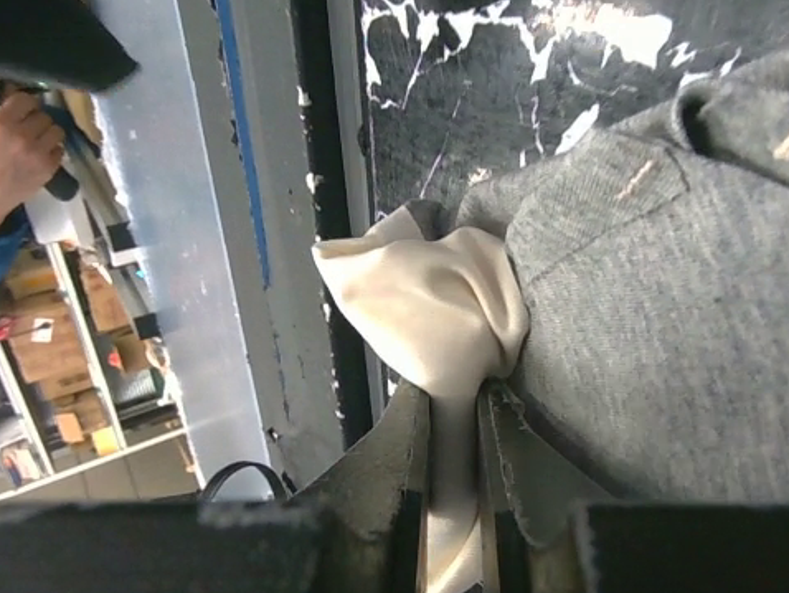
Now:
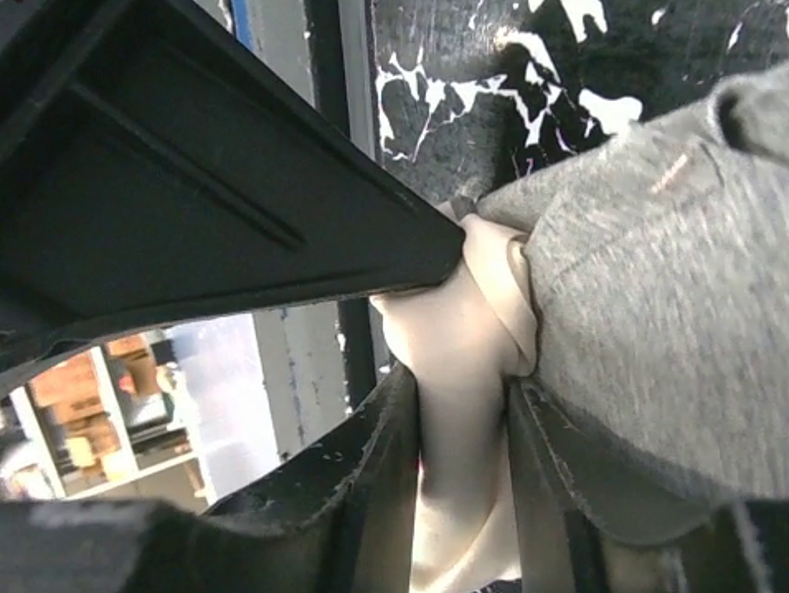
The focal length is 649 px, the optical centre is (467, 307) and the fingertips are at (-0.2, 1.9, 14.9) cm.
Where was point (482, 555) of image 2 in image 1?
[472, 559]
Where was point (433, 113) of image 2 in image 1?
[425, 51]
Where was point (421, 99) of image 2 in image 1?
[412, 37]
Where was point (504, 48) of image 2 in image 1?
out of view
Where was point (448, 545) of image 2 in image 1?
[441, 546]
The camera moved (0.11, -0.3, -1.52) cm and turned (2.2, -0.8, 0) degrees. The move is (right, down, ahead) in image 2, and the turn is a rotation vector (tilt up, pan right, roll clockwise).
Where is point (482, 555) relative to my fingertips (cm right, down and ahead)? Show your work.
In image 1: (472, 559)
Lens distortion: too large to triangulate
Depth ≈ 14.1 cm
Right of the camera = (x - centre x) × depth / focal length = (482 - 467) × 14.1 / 649 = 0.3 cm
Down from the camera = (y - centre y) × depth / focal length = (555 - 307) × 14.1 / 649 = 5.4 cm
Offset = (right, down, depth) - fingertips = (0.3, 5.4, 14.1) - (-0.2, 1.9, 14.9) = (0.5, 3.5, -0.8) cm
Between the fingers? maybe
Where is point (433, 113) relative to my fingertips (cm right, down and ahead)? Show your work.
In image 1: (425, 51)
Lens distortion: small
Corrected for the turn = (425, 51) rotated by (-2.2, 0.8, 0) degrees = (435, 80)
Disparity in y = 80 - 113 = -33 px
Pixels from centre = 80 - 307 = -227 px
Depth = (focal length × move down - pixels from centre × move ahead) / disparity = (649 × (-0.3) - (-227) × (-1.52)) / (-33) = (-194.7 - 345.04) / (-33) = -539.74 / (-33) = 16.4 cm
Right of the camera = (x - centre x) × depth / focal length = (433 - 467) × 16.4 / 649 = -0.9 cm
Down from the camera = (y - centre y) × depth / focal length = (113 - 307) × 16.4 / 649 = -4.9 cm
Offset = (right, down, depth) - fingertips = (-0.9, -4.9, 16.4) - (-0.2, 1.9, 14.9) = (-0.7, -6.8, 1.5) cm
Between the fingers? no
